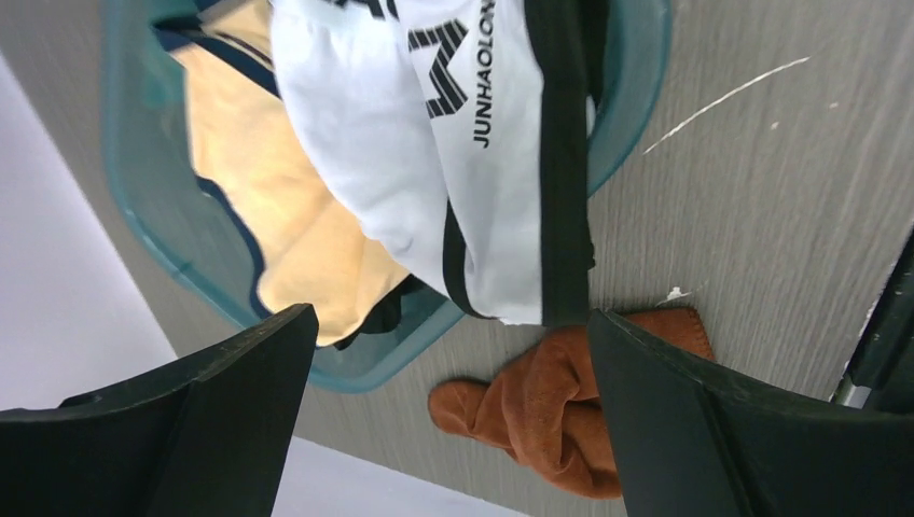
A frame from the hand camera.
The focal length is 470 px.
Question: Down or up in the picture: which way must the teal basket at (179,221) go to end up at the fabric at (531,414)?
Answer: down

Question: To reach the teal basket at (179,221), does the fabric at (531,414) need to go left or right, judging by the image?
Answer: left

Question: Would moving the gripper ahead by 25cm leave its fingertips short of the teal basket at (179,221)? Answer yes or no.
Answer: No

